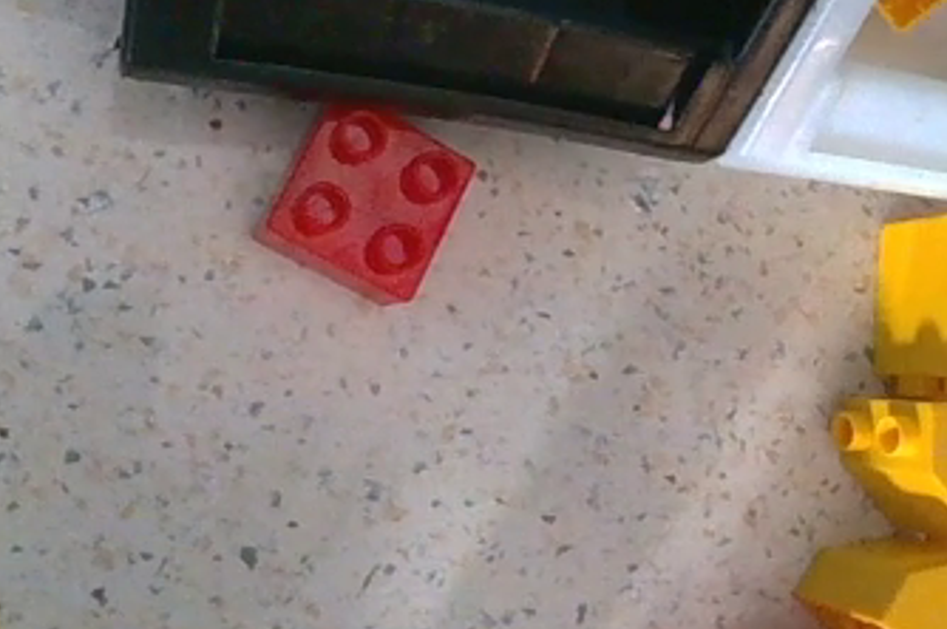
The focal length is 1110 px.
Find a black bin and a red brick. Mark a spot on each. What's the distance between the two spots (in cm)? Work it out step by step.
Black bin: pixel (463, 15), depth ≈ 19.8 cm
Red brick: pixel (367, 202), depth ≈ 21.5 cm
Offset in the image plane ≈ 3.9 cm
Depth offset = 21.5 − 19.8 = 1.7 cm
Straight-line distance = √(offset in the image plane² + depth offset²) = √(3.9² + 1.7²) = 4.3 cm
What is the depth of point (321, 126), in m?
0.212
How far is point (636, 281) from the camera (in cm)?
25.3
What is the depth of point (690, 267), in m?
0.259
